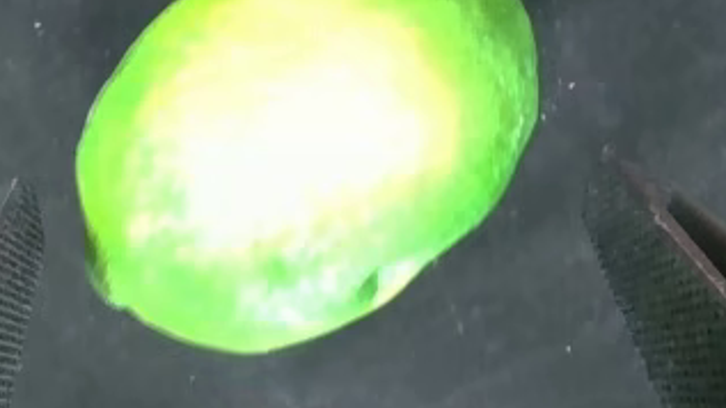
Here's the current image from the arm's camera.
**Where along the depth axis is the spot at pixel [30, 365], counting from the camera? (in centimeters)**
17.4

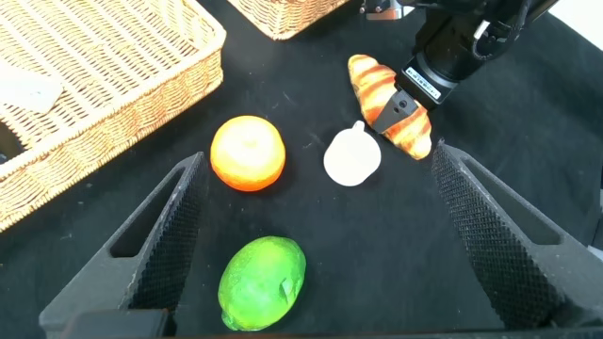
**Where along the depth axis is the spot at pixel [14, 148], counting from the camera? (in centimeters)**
26.8

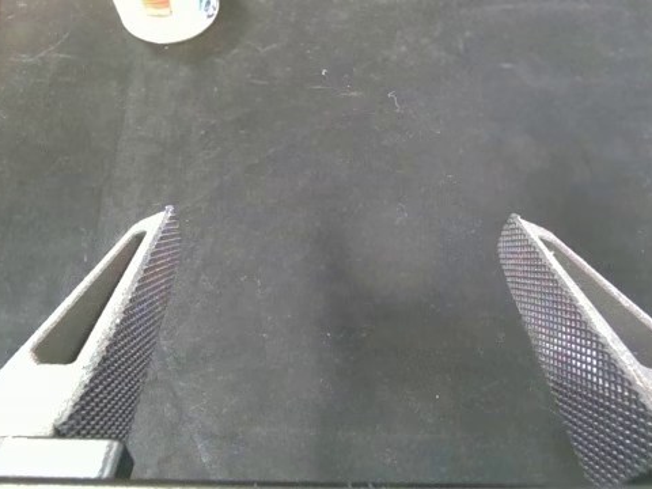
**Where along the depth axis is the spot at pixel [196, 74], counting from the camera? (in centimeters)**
25.3

